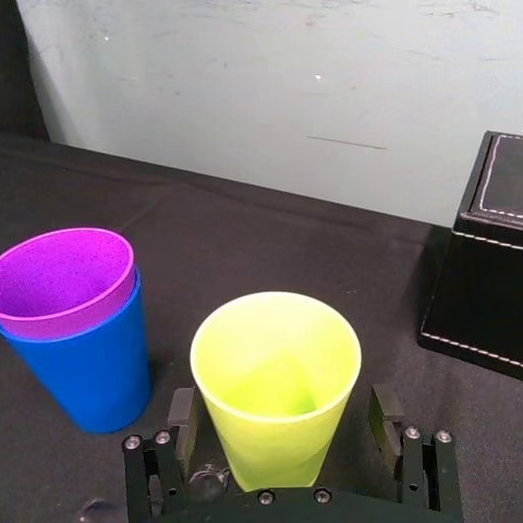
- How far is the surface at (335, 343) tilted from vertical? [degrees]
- 12 degrees.
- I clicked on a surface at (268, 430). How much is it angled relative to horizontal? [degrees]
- 85 degrees.
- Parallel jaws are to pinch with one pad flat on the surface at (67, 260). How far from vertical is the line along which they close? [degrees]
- 82 degrees.
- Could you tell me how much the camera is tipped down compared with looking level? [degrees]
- 37 degrees.
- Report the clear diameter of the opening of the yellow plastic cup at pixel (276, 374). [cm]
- 5.9 centimeters.
